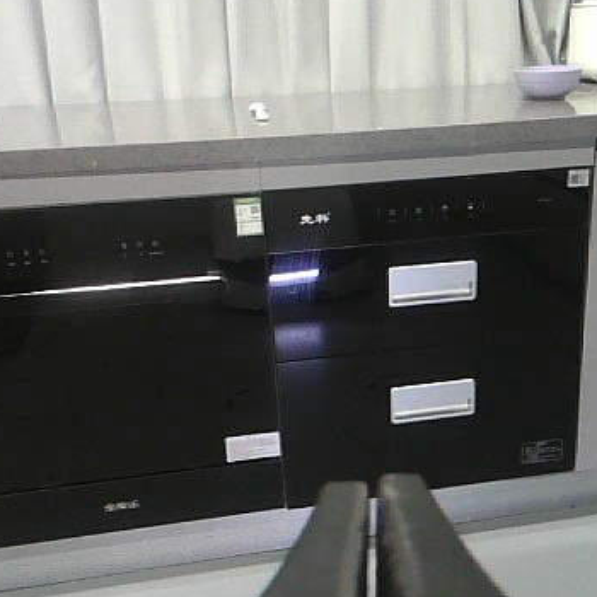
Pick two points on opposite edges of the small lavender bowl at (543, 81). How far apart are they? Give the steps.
Physical span ≈ 11.6 cm
Endpoints: (517, 81), (579, 81)
Apparent span = 579 - 517 = 62 px
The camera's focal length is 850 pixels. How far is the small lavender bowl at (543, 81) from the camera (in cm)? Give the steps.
Distance = focal length × physical span / apparent span = 850 × 11.6 / 62 = 159.0 cm
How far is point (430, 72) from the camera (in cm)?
201.6
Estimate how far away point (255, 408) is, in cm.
155.0
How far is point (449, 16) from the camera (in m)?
1.99
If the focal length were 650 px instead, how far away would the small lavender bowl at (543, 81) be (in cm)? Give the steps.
Distance = focal length × physical span / apparent span = 650 × 11.6 / 62 = 121.6 cm
